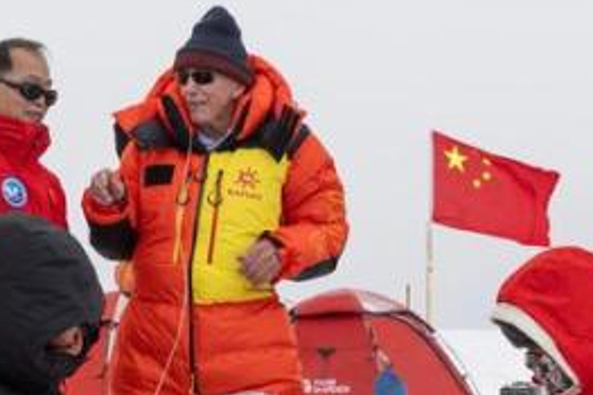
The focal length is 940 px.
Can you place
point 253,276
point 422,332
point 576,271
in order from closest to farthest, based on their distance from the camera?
point 576,271, point 253,276, point 422,332

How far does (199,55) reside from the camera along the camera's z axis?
3.16 m

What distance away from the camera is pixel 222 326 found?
9.95 feet

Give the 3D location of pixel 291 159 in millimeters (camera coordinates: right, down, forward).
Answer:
(-20, -132, 3273)

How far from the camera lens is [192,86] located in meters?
3.18

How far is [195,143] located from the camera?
10.6ft

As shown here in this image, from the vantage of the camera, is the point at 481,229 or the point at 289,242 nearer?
the point at 289,242

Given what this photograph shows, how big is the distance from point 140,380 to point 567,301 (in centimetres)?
139

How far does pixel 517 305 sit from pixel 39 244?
1.23m

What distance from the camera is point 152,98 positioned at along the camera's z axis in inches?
131

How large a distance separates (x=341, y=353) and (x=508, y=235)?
3.04 meters

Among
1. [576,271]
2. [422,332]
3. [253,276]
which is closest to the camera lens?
[576,271]

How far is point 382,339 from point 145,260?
7.00 m

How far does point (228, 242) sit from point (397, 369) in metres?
7.10

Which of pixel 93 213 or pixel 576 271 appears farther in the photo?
pixel 93 213

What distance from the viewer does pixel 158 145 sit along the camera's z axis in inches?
128

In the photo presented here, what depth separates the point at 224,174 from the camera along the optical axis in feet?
10.3

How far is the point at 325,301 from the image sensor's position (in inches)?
394

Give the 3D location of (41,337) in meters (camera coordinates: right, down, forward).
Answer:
(-0.55, 0.30, 1.96)

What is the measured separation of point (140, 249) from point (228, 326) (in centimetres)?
43

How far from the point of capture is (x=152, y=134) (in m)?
3.24

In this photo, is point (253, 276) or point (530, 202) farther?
point (530, 202)

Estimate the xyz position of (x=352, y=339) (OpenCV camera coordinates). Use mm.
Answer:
(574, 1483, 9815)
